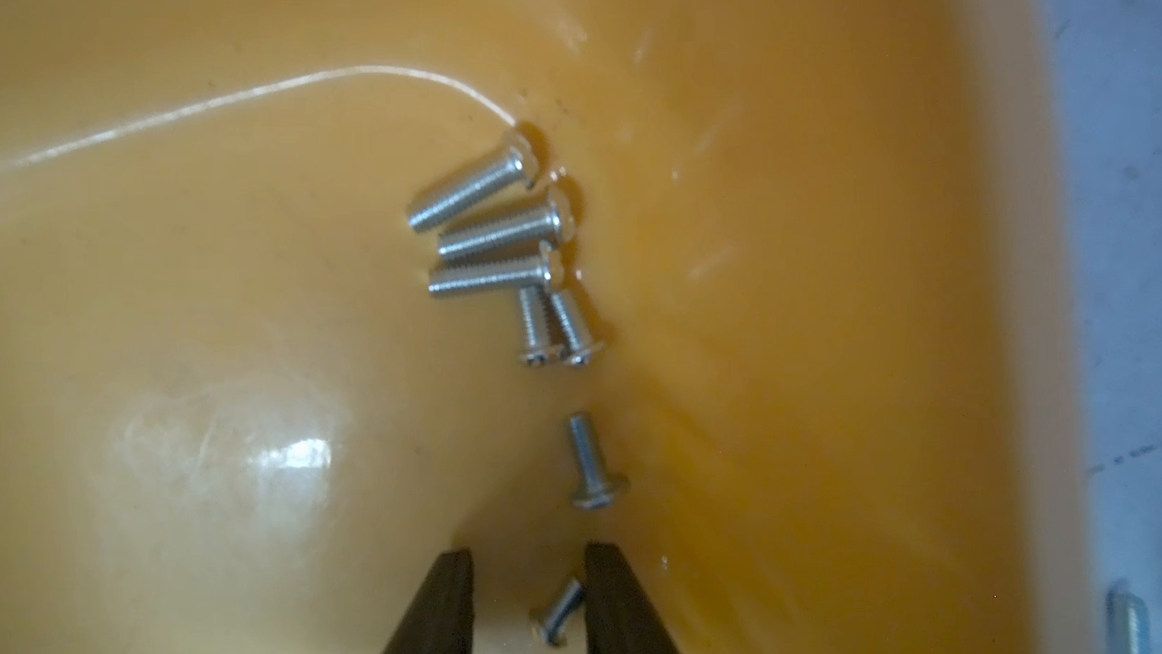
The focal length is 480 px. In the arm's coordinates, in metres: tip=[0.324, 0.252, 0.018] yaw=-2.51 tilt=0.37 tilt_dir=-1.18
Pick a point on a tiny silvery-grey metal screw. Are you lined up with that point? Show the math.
Tiny silvery-grey metal screw: pixel (507, 164)
Going straight down, the gripper lands at: (526, 569)
Error right in the image ≈ -0.005 m
Error up in the image ≈ 0.074 m
Image right, in the arm's axes = (cos(yaw), sin(yaw)) = (cos(-2.51), sin(-2.51)) = (-0.807, -0.590)
Image up, in the arm's axes = (-sin(yaw), cos(yaw)) = (0.590, -0.807)
Move = error right × image right + error up × image up = -0.005 × (-0.807, -0.590) + 0.074 × (0.590, -0.807) = (0.048, -0.057) m
Goal = tip + move = (0.324, 0.252) + (0.048, -0.057) = (0.372, 0.195) m
Length of the move = √(0.048² + (-0.057)²) = 0.075 m
Lined up (within 0.02 m)? 0.075 ≥ 0.02, so no
